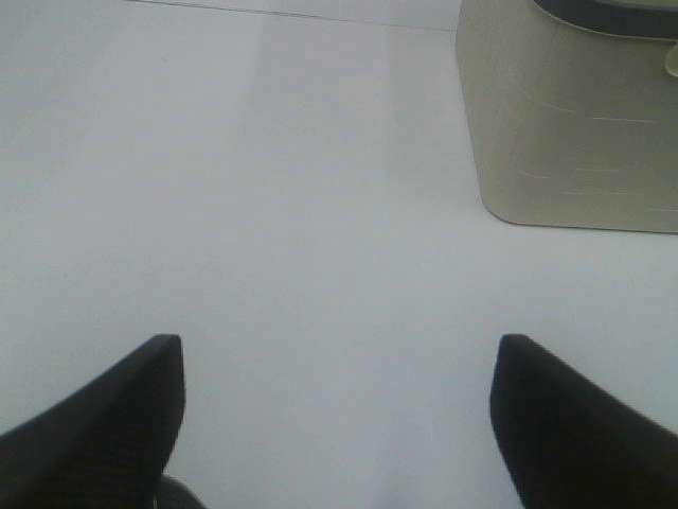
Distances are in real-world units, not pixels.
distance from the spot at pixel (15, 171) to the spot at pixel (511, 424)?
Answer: Somewhere around 50.7 cm.
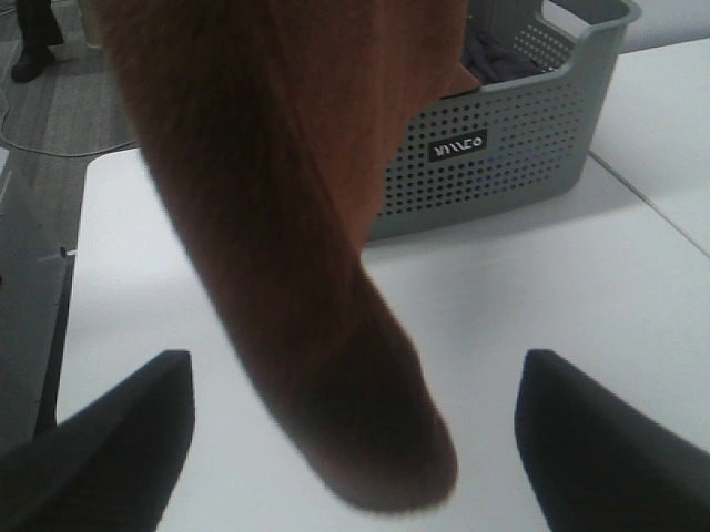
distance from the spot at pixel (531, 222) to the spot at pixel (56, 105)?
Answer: Somewhere around 211.7 cm.
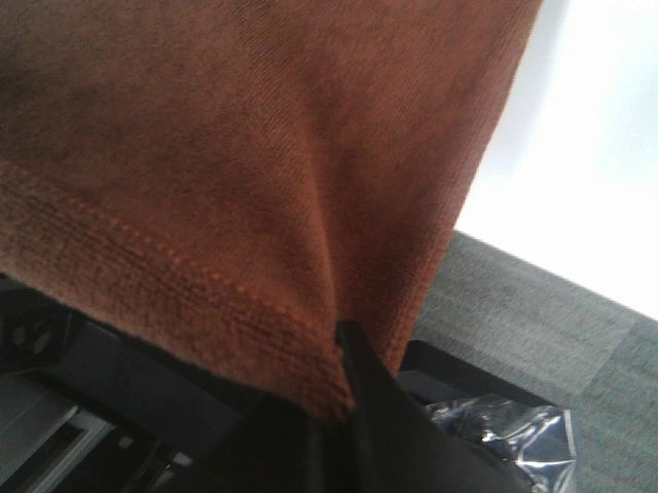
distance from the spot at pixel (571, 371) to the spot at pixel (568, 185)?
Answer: Somewhere around 101.7 cm.
